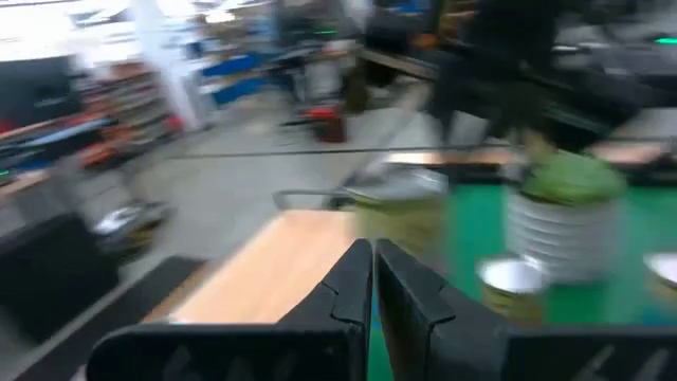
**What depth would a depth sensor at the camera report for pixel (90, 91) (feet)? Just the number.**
9

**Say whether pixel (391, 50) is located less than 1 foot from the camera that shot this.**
Yep

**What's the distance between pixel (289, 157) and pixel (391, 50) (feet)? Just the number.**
12

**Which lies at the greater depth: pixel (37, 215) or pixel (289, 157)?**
pixel (289, 157)

